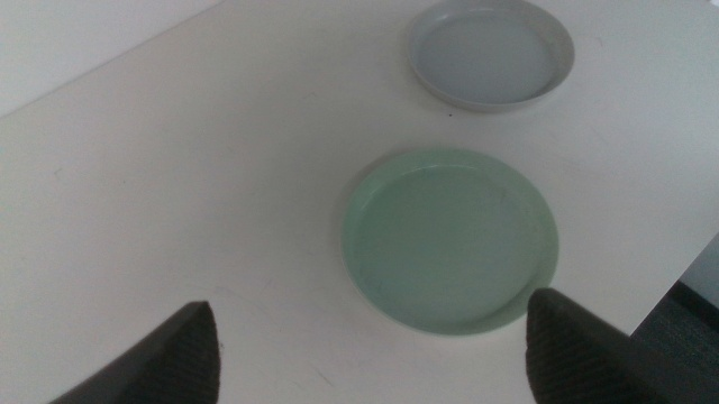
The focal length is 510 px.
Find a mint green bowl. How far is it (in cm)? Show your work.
Location: (451, 238)
Endpoints: (342, 241), (557, 241)
Size in the image = 557 - 342 = 215 px
Actual size ≈ 19.7 cm
Depth = focal length · actual size / size in the image = 510 · 19.7 / 215 = 46.7 cm
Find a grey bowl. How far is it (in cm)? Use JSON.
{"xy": [492, 53], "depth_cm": 64.1}
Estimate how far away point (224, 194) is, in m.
0.515
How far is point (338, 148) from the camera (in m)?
0.559
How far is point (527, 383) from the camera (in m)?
0.406
